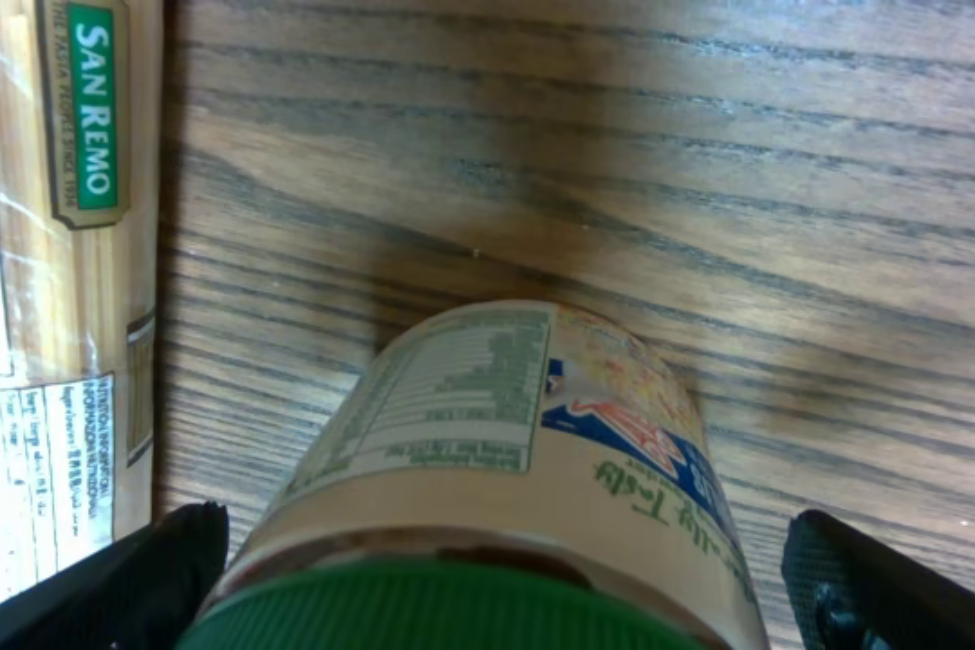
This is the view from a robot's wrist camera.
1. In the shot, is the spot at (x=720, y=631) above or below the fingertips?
below
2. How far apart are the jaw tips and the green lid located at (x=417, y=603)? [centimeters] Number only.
4.5
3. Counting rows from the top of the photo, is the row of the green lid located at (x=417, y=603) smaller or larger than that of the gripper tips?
larger
